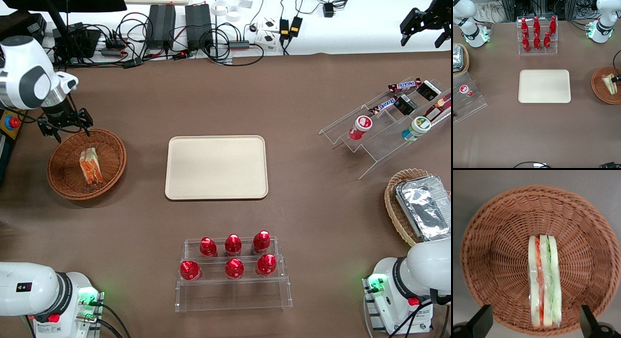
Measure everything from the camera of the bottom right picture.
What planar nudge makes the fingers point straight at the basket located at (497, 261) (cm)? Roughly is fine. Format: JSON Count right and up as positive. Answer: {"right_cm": -9, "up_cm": 2}
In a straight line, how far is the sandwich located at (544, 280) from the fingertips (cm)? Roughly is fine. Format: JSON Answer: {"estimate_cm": 7}
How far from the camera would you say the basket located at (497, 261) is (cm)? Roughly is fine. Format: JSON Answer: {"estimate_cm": 32}
